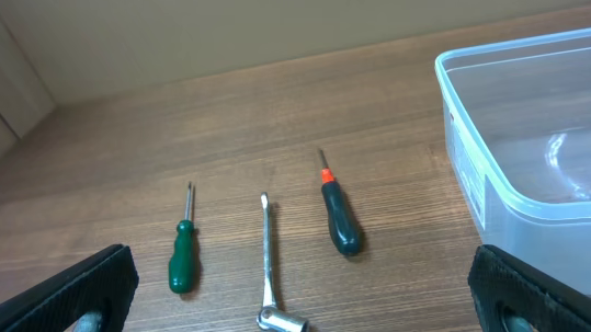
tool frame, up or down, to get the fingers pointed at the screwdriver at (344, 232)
down
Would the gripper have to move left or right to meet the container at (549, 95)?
right
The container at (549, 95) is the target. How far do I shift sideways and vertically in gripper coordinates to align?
right by 21.7 centimetres, down by 3.4 centimetres
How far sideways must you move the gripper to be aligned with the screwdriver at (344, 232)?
right by 3.1 centimetres
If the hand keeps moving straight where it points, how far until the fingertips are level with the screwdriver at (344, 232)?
14.5 centimetres
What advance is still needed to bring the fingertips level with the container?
22.7 centimetres
